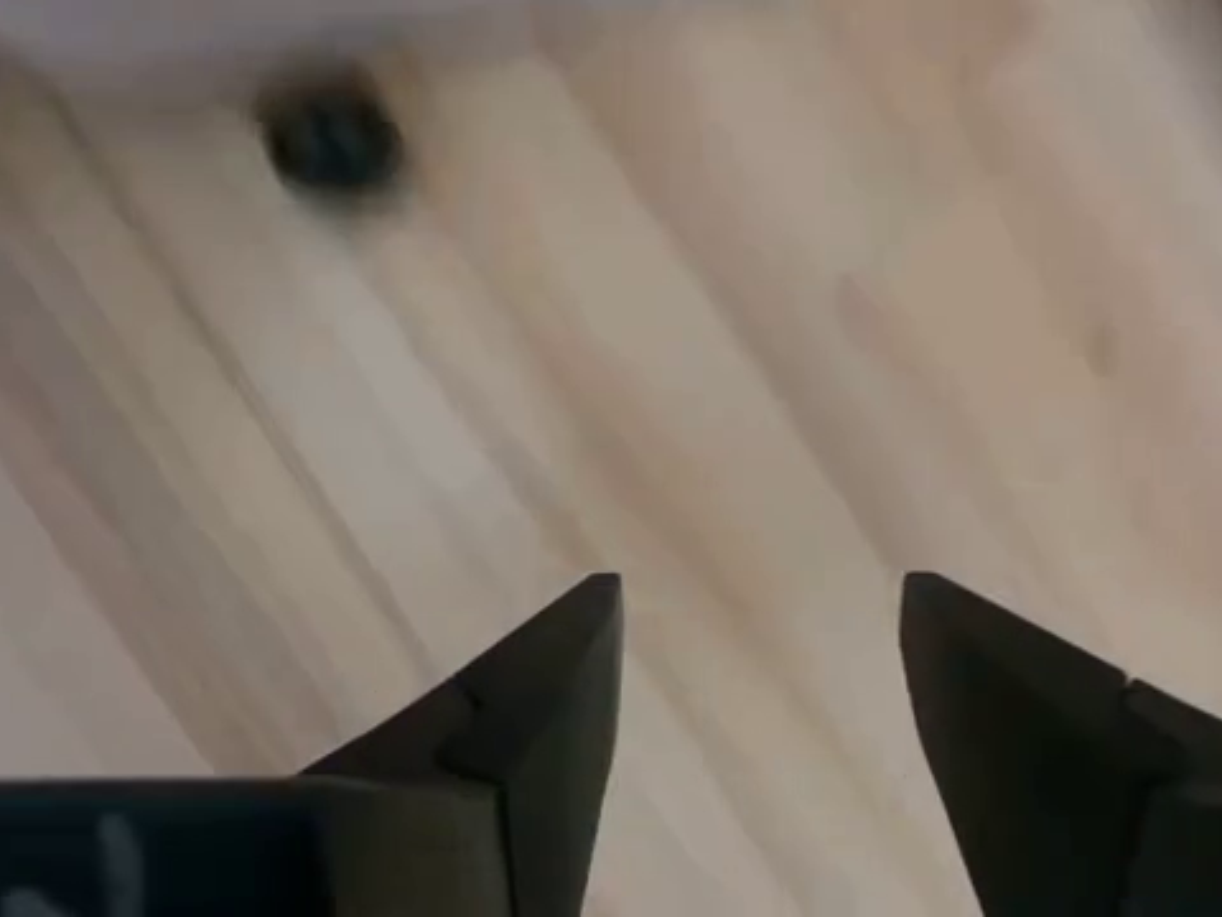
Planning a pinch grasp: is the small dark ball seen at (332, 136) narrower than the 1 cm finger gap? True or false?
false

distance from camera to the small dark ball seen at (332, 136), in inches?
Estimated at 6.2 in.

